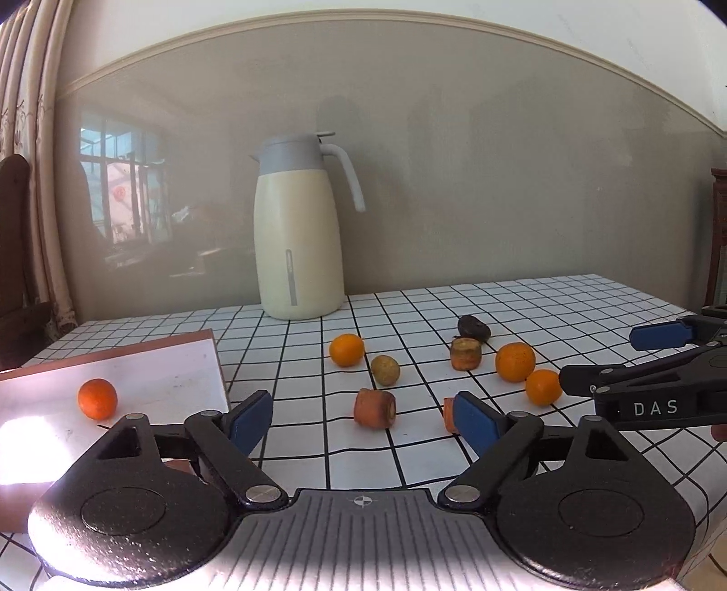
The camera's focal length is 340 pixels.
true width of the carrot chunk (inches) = 1.3
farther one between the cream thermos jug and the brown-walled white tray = cream thermos jug
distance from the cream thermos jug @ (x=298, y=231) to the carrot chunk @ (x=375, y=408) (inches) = 12.0
